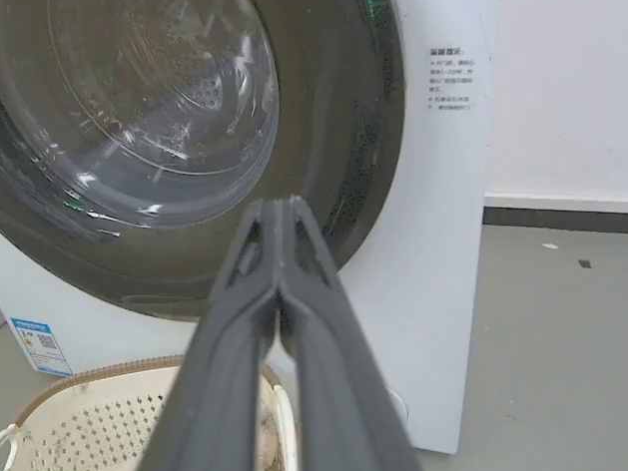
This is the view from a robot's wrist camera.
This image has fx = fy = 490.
**Question:** Need the closer of the point at (333, 168) and the point at (559, 37) to the camera. Return JSON.
**Answer:** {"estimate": "point at (333, 168)"}

**Question:** Find the distance between the point at (625, 385) and the camera. Use inches. Return JSON.
**Answer:** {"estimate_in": 27.4}

**Question:** how far is it the point at (625, 385) to the point at (124, 118)
Use inches. Return JSON.
**Answer:** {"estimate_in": 28.4}

**Question:** Give the depth of the point at (124, 118) relative to the camera. Use inches. Return JSON.
**Answer:** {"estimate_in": 19.1}

**Question:** Please tell me the depth of the point at (163, 166) as seen from the camera. Use inches. Return JSON.
**Answer:** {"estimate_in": 19.9}

